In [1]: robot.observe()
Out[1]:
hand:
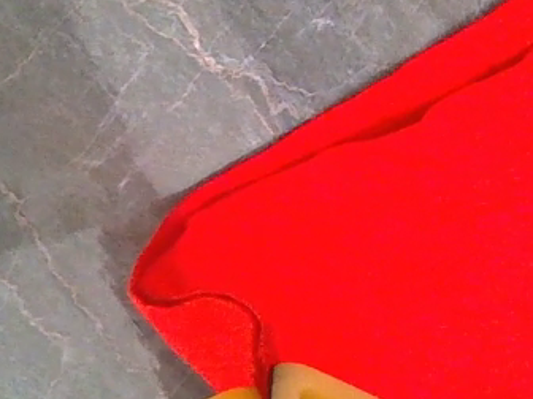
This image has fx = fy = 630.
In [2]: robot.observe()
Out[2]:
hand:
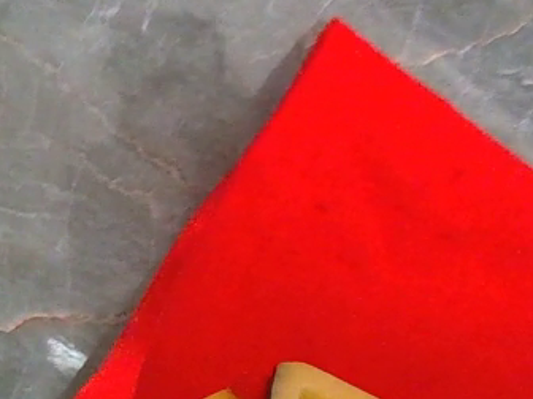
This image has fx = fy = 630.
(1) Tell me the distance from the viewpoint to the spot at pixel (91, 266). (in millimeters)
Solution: 161 mm
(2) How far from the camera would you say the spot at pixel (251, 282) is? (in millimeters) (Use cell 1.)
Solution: 170 mm
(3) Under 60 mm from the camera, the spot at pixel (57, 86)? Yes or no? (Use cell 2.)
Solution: no
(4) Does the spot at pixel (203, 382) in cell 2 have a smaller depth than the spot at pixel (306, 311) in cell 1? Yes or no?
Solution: yes
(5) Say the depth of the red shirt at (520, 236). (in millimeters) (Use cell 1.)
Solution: 192 mm
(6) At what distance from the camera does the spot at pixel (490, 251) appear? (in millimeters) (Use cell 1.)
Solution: 190 mm
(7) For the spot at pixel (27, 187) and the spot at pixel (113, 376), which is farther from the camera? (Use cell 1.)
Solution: the spot at pixel (113, 376)
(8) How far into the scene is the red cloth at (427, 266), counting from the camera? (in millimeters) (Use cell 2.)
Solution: 161 mm
